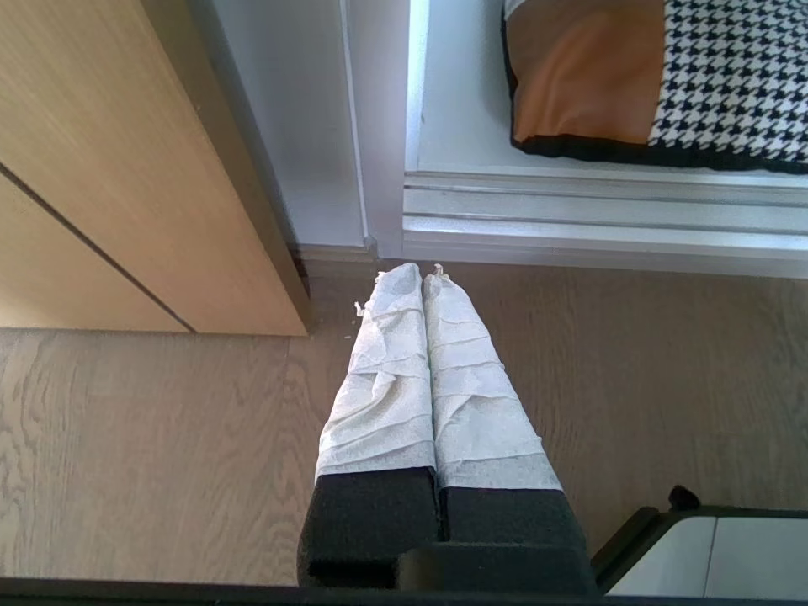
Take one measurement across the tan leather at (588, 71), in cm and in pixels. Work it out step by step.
Actual size ≈ 17.2 cm
Edges: (513, 71), (661, 71)
Size in the image = 661 - 513 = 148 px
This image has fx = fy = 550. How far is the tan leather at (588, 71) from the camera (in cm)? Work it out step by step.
Distance from the camera = focal length * actual size / size in the image = 550 * 17.2 / 148 = 63.9 cm
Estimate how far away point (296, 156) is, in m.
0.540
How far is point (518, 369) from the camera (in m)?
0.745
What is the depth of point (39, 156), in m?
0.358
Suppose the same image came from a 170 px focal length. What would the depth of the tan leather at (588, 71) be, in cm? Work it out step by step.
Distance from the camera = focal length * actual size / size in the image = 170 * 17.2 / 148 = 19.8 cm
